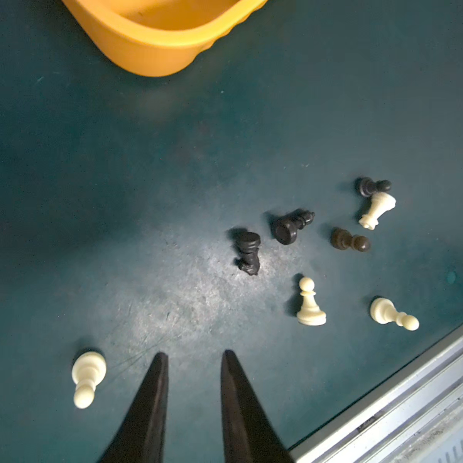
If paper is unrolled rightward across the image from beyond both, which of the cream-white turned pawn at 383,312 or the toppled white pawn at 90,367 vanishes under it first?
The toppled white pawn
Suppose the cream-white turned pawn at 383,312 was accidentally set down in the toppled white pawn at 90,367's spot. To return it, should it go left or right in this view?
Right
